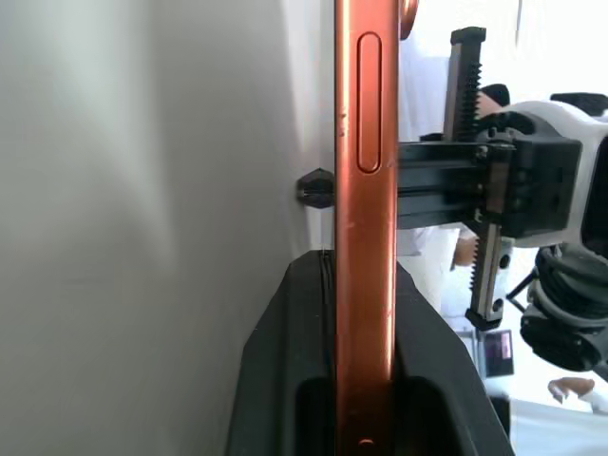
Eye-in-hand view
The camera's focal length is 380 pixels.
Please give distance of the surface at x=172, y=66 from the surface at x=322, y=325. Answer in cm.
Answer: 6.5 centimeters
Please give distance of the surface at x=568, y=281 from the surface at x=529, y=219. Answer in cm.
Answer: 13.4 centimeters
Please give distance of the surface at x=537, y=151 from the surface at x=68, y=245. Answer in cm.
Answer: 14.1 centimeters
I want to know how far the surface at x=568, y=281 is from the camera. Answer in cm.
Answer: 23.4 centimeters
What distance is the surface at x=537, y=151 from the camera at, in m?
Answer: 0.129 meters
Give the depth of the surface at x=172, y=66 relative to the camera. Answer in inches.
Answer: 3.3 inches
